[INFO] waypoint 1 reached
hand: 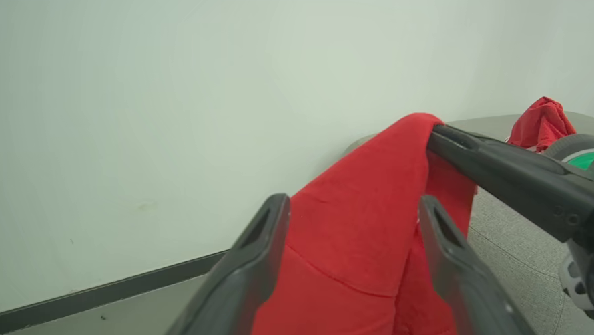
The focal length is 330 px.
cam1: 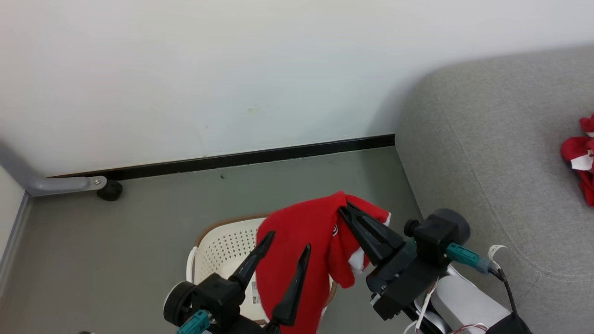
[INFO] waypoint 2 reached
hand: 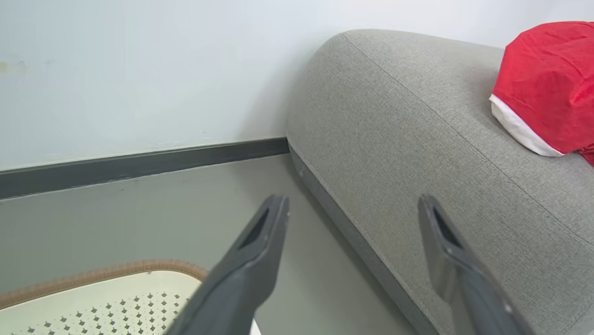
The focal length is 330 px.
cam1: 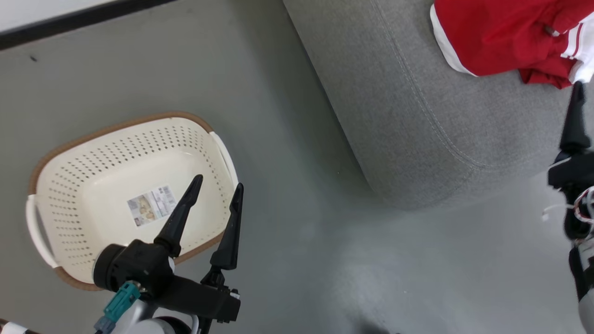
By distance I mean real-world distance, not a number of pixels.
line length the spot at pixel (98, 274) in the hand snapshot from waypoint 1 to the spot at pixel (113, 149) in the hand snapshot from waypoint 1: 269 mm
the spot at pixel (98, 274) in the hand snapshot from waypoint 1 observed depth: 682 mm
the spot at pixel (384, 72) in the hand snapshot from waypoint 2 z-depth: 448 mm
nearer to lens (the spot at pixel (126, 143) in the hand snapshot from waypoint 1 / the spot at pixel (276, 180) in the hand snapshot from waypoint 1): The spot at pixel (126, 143) in the hand snapshot from waypoint 1
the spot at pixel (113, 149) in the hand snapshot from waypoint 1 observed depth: 594 mm
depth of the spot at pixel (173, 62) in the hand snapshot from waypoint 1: 573 mm
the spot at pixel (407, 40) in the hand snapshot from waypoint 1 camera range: 743 mm
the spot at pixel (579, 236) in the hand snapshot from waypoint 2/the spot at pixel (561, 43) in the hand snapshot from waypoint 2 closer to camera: The spot at pixel (579, 236) in the hand snapshot from waypoint 2
